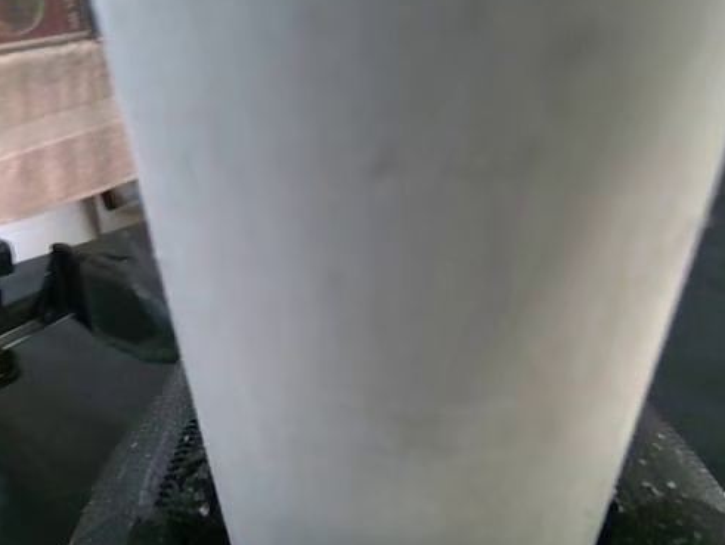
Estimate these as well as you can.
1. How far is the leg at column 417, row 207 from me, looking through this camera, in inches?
2 inches
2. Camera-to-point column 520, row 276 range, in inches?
2 inches
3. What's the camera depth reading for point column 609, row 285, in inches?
2 inches
